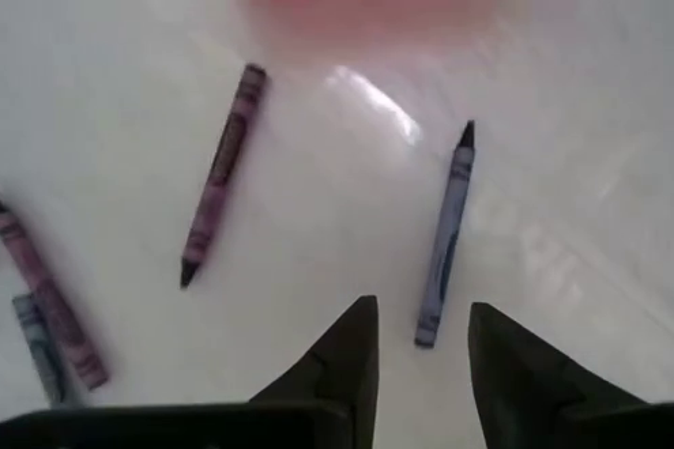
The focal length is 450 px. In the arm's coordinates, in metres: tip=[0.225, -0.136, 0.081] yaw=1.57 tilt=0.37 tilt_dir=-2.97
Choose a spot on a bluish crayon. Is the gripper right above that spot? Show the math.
Bluish crayon: pixel (444, 233)
Going straight down, the gripper lands at: (420, 295)
Offset right in the image: about 0.009 m
Offset up in the image: about 0.024 m
Image right, in the arm's axes = (cos(yaw), sin(yaw)) = (cos(1.57), sin(1.57)) = (0.001, 1.000)
Image up, in the arm's axes = (-sin(yaw), cos(yaw)) = (-1.000, 0.001)
Move = offset right * image right + offset up * image up = 0.009 * (0.001, 1.000) + 0.024 * (-1.000, 0.001) = (-0.024, 0.009) m
Goal = tip + move = (0.225, -0.136) + (-0.024, 0.009) = (0.201, -0.127) m
Length of the move = sqrt((-0.024)^2 + 0.009^2) = 0.026 m
Lined up (within 0.02 m)? 0.026 >= 0.02, so no
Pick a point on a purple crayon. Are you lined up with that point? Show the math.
Purple crayon: pixel (222, 170)
Going straight down, the gripper lands at: (420, 295)
Offset right in the image: about -0.077 m
Offset up in the image: about 0.048 m
Image right, in the arm's axes = (cos(yaw), sin(yaw)) = (cos(1.57), sin(1.57)) = (0.001, 1.000)
Image up, in the arm's axes = (-sin(yaw), cos(yaw)) = (-1.000, 0.001)
Move = offset right * image right + offset up * image up = -0.077 * (0.001, 1.000) + 0.048 * (-1.000, 0.001) = (-0.048, -0.077) m
Goal = tip + move = (0.225, -0.136) + (-0.048, -0.077) = (0.177, -0.213) m
Length of the move = sqrt((-0.048)^2 + (-0.077)^2) = 0.091 m
Lined up (within 0.02 m)? 0.091 >= 0.02, so no
